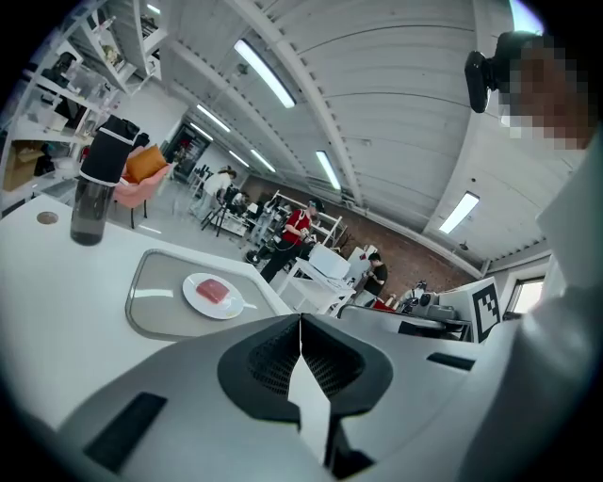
| estimated depth of the plate (meters) | 0.26 |
| spatial distance the spot at pixel (334, 166) to the spot at pixel (406, 287) (meters) | 3.56 |
| meat visible | 1 |
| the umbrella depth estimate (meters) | Not found |
